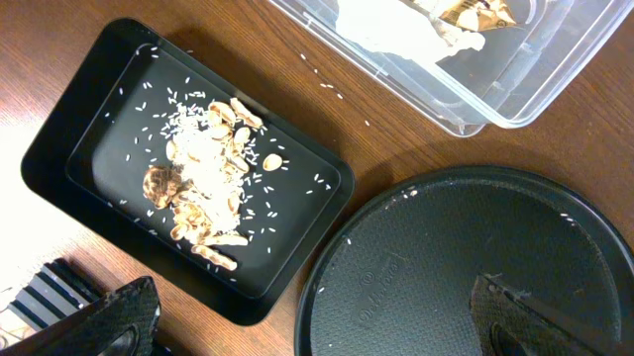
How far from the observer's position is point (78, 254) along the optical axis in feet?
1.117

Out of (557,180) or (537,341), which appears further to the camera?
(557,180)

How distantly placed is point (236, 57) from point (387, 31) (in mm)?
152

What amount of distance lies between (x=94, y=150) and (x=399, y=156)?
318 millimetres

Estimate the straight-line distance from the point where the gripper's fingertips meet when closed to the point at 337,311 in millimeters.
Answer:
272

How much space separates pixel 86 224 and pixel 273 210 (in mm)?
177

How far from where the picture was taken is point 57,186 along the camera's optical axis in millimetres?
320

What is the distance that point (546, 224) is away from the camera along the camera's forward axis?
0.335 meters

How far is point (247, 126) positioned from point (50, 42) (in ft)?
0.726

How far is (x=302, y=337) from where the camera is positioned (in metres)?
0.340

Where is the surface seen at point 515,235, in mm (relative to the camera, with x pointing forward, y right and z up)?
(336, 208, -60)

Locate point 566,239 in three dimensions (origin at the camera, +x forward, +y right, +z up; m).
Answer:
(0.336, 0.262, -0.064)

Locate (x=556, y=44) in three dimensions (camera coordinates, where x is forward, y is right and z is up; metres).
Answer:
(0.298, 0.223, 0.127)

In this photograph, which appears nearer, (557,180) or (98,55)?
(98,55)

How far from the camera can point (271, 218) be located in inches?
13.23

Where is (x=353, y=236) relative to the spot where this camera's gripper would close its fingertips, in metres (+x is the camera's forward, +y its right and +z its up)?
(0.242, 0.038, -0.027)

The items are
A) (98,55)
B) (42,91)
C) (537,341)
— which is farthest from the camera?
(42,91)

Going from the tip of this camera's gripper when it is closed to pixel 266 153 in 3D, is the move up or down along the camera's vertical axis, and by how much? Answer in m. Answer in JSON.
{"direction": "up", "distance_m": 0.060}

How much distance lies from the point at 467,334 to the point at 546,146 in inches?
8.56

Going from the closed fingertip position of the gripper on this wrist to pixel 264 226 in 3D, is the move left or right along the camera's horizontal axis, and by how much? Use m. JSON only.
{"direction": "left", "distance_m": 0.054}

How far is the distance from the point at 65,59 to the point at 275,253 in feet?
0.971

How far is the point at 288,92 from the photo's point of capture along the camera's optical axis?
33.1cm

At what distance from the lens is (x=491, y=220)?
335 mm

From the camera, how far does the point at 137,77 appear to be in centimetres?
32.8

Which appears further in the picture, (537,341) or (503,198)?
(503,198)

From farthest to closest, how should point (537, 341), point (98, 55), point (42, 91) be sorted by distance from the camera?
1. point (42, 91)
2. point (98, 55)
3. point (537, 341)

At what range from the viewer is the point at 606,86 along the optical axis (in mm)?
332
